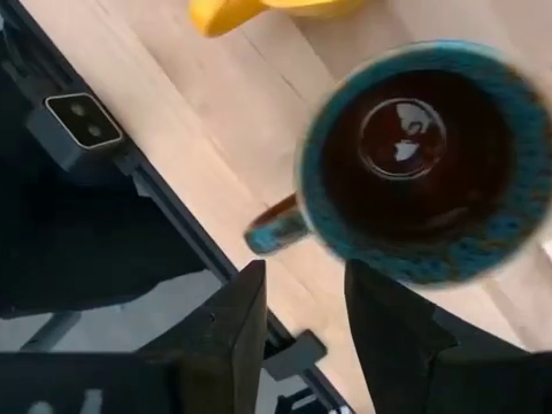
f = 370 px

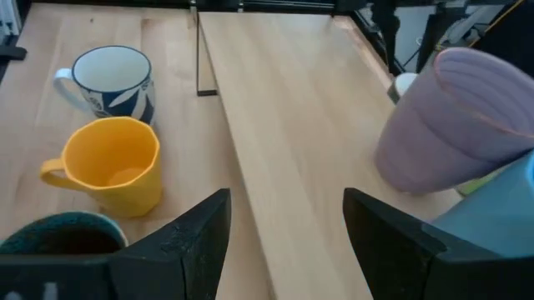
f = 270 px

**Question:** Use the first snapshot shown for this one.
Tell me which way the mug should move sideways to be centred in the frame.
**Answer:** left

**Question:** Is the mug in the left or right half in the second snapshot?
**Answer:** left

